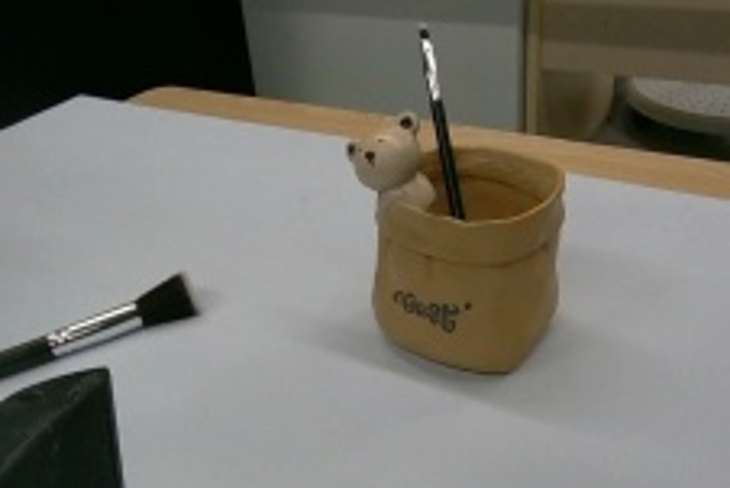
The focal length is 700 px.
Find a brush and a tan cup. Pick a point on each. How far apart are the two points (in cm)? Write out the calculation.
Brush: pixel (166, 305), depth ≈ 36.1 cm
Tan cup: pixel (463, 292), depth ≈ 28.3 cm
Gap in the image plane ≈ 14.3 cm
Depth gap = 36.1 − 28.3 = 7.8 cm
Straight-line distance = √(gap in the image plane² + depth gap²) = √(14.3² + 7.8²) = 16.3 cm
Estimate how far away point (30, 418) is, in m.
0.075
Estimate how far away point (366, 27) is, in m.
1.641
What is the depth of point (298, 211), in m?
0.451
